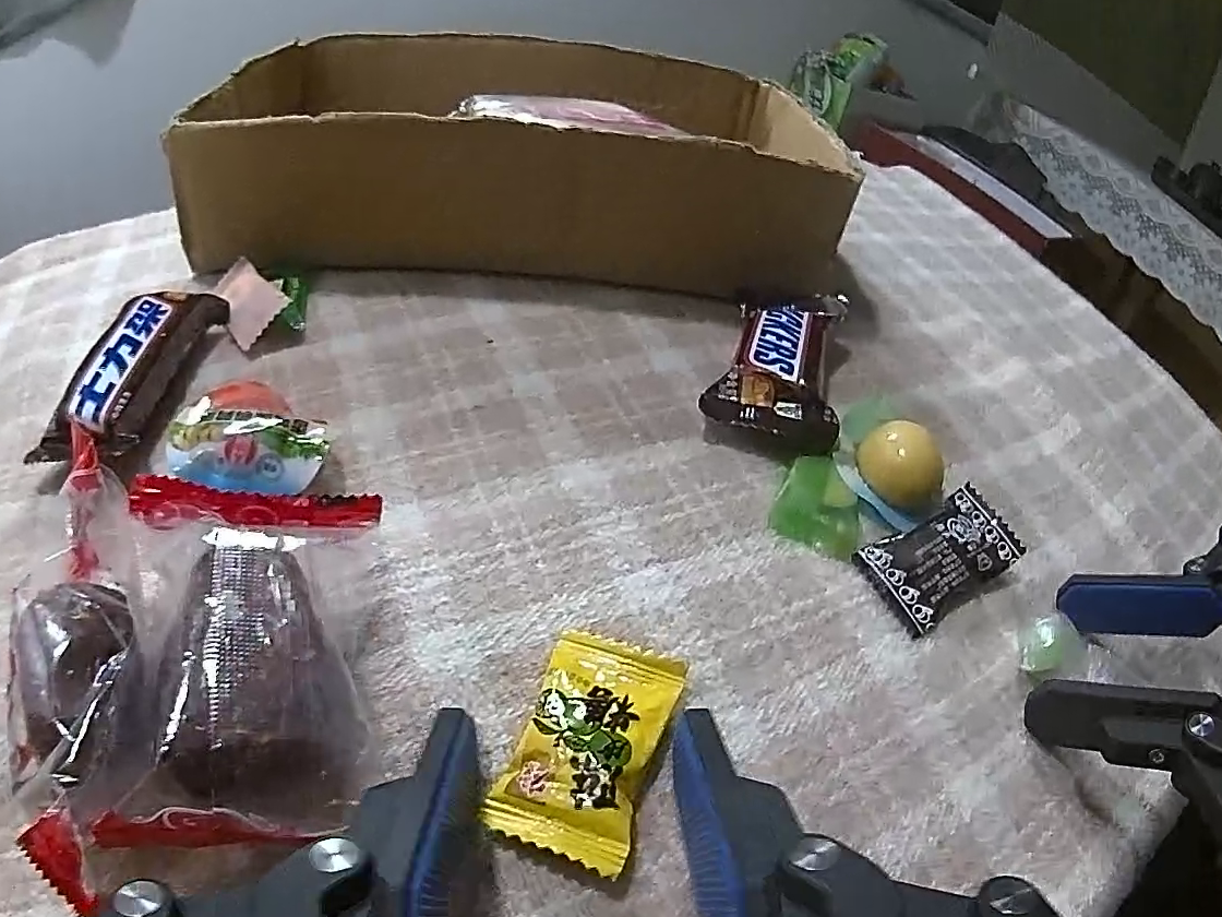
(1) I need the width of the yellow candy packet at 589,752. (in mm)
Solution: Looks like 25 millimetres.
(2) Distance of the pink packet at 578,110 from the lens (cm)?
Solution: About 24.7 centimetres from the camera.
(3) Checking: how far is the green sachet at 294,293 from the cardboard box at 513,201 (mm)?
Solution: Best guess: 81 millimetres.
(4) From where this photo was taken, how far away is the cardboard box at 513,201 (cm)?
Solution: Looks like 20.2 centimetres.
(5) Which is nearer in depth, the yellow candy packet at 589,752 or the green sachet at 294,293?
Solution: The yellow candy packet is closest.
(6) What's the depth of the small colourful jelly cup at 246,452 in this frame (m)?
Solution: The small colourful jelly cup at 246,452 sits about 0.144 metres away.
